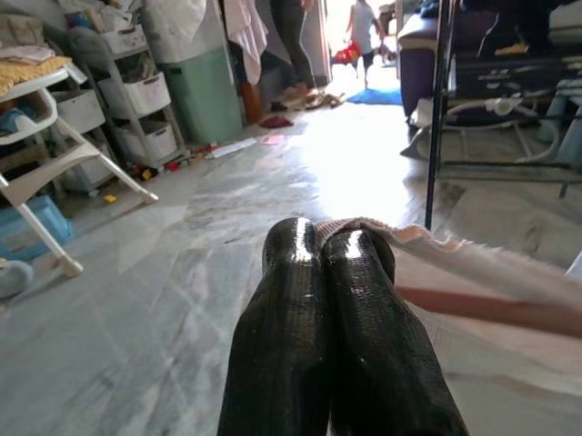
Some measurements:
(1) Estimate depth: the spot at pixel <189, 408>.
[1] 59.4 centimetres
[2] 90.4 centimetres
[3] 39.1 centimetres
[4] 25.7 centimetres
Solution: [2] 90.4 centimetres
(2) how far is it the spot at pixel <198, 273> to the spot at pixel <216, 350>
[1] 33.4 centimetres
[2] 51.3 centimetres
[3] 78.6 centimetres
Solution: [1] 33.4 centimetres
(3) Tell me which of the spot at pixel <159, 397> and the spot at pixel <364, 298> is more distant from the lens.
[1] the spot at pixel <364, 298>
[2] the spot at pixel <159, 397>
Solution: [2] the spot at pixel <159, 397>
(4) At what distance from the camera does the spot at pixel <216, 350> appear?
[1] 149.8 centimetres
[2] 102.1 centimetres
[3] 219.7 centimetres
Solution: [2] 102.1 centimetres
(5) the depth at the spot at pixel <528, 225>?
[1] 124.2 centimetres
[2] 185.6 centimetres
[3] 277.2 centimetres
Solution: [1] 124.2 centimetres
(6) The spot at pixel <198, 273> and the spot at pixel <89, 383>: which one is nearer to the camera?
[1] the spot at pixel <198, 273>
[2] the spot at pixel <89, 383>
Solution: [2] the spot at pixel <89, 383>
